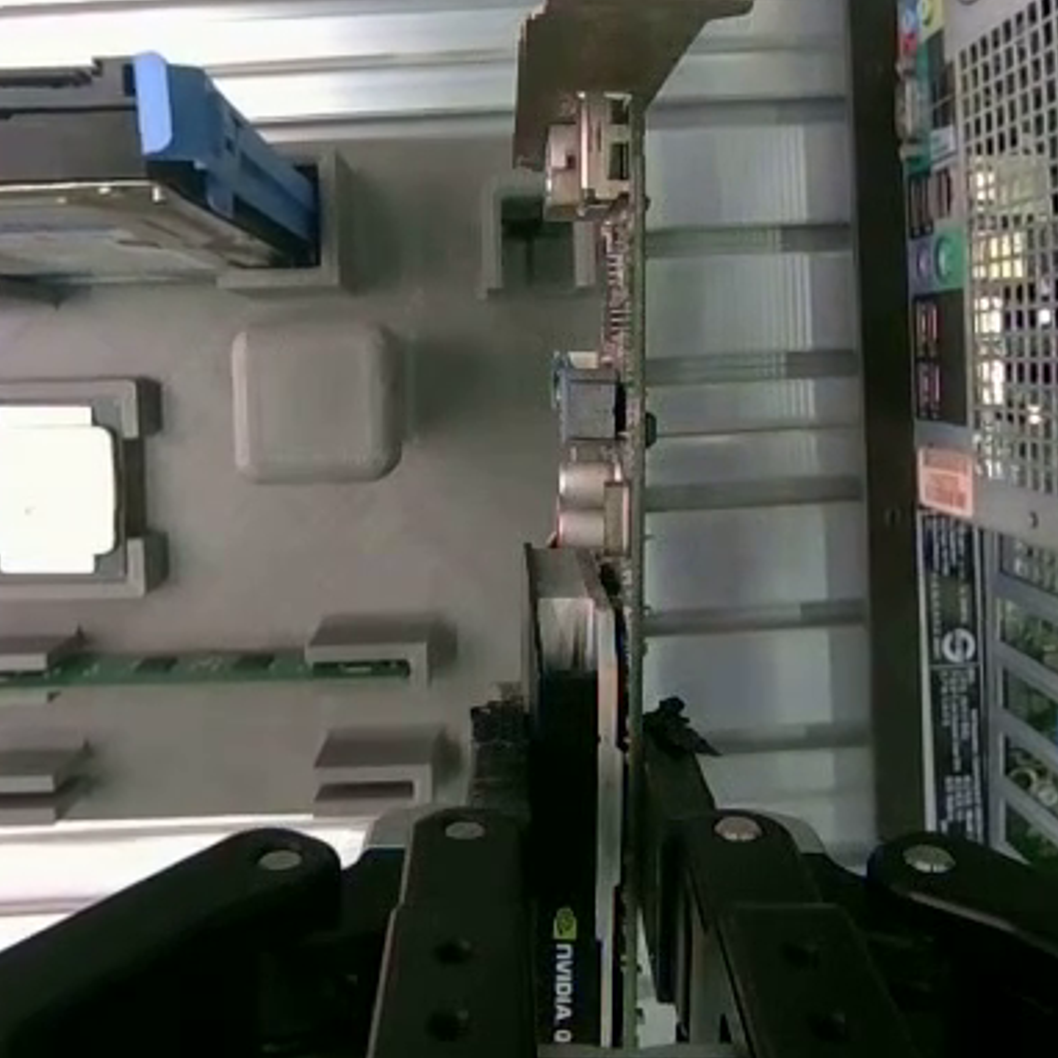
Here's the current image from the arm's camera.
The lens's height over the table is 34.3 centimetres.
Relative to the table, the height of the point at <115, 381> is 1.9 centimetres.
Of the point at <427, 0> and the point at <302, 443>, the point at <427, 0> is lower.
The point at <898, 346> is 1.9 centimetres above the table.
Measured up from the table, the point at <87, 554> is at 2.3 centimetres.
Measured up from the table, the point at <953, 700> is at 1.7 centimetres.
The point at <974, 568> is 1.8 centimetres above the table.
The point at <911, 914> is 25.3 centimetres above the table.
